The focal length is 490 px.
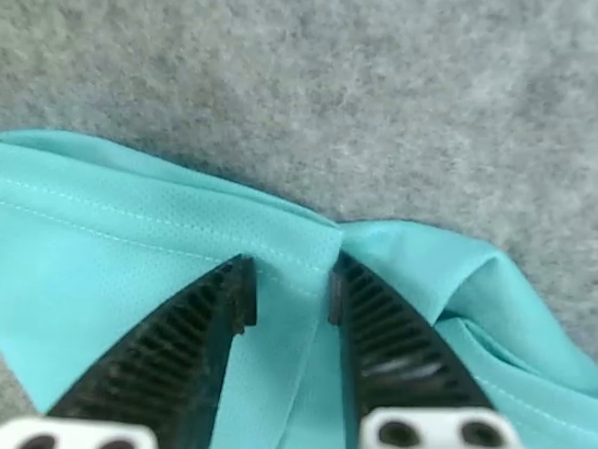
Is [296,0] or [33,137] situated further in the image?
[33,137]

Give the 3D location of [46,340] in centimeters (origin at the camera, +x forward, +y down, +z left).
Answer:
(15.4, 3.6, 7.9)

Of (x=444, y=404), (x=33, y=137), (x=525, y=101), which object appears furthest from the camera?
(x=33, y=137)

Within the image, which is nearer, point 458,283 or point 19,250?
point 458,283

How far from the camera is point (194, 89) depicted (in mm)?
116

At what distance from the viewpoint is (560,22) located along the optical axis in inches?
3.83

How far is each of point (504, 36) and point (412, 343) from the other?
0.064m

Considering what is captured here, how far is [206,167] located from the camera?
0.127m

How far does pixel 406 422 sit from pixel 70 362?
11.9 centimetres

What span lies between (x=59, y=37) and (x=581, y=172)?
0.125 m

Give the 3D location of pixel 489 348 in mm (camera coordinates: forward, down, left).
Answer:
(132, 32, -49)

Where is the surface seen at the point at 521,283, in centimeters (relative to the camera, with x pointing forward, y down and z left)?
(12.5, 1.4, -5.5)

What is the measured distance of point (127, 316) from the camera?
146mm

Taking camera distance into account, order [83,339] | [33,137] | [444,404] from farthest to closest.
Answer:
[83,339] → [33,137] → [444,404]

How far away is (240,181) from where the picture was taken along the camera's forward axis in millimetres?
128

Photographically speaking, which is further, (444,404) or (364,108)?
(364,108)

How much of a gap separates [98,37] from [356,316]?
3.40 inches

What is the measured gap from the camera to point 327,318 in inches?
5.32

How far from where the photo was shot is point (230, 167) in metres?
0.126

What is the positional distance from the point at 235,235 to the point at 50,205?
0.052 meters

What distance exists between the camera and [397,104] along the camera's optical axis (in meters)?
0.111

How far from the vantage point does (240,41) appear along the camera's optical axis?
0.108 meters
